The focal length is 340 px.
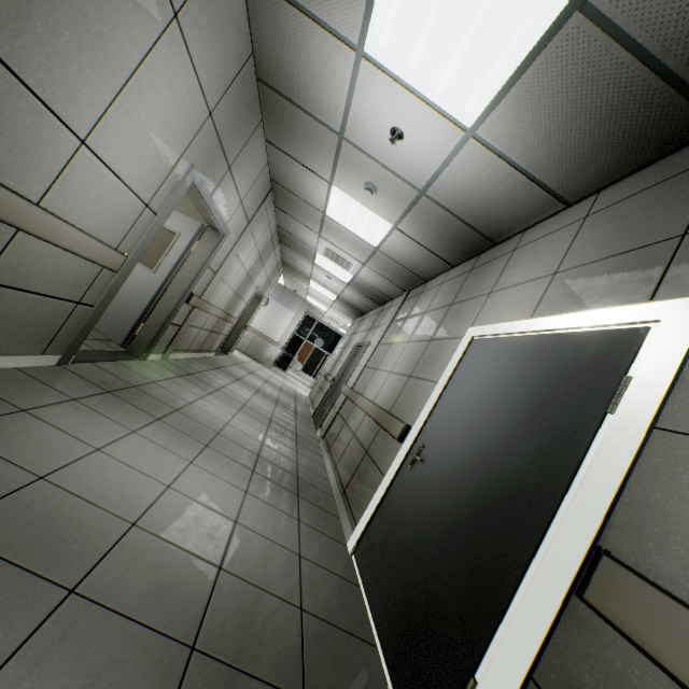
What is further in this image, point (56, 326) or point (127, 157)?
point (56, 326)

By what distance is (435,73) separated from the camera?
7.71ft

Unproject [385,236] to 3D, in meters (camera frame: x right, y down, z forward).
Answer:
(0.61, -1.58, 5.03)

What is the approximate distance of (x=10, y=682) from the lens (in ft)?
3.12

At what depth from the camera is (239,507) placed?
8.28ft

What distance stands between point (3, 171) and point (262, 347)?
42.9 feet

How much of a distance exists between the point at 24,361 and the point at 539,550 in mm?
3557

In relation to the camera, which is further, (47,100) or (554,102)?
(554,102)

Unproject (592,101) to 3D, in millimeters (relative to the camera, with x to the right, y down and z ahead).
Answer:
(1430, -1399, 1985)

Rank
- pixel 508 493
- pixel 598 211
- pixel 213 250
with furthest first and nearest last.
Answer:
pixel 213 250 → pixel 598 211 → pixel 508 493

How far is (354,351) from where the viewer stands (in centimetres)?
845

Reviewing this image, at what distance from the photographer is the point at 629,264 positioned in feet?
6.04

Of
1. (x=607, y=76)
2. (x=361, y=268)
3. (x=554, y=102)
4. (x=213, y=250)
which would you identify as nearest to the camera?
(x=607, y=76)

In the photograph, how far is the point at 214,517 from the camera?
2.23m

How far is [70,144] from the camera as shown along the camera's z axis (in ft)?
6.61

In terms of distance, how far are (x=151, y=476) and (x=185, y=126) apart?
108 inches

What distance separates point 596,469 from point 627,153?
6.58 ft

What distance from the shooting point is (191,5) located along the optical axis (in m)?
2.24

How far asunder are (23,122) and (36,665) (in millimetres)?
2277

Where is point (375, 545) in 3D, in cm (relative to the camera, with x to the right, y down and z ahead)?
(23, 149, 255)

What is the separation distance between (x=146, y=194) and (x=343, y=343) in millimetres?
8817

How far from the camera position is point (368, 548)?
2609 millimetres
